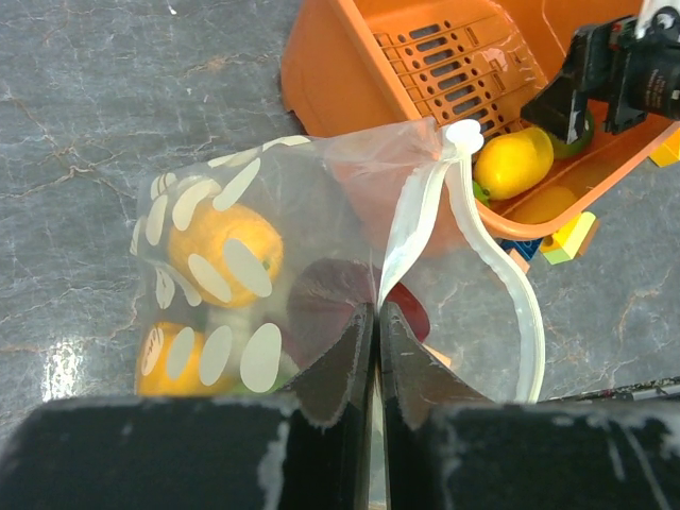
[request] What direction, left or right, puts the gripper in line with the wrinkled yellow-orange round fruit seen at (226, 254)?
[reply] Left.
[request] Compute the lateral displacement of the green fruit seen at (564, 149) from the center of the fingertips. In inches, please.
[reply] 8 in to the right.
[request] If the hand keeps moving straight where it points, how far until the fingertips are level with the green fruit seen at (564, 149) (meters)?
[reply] Approximately 0.30 m.
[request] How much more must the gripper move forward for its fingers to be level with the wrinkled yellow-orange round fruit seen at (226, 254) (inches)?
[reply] Approximately 2 in.
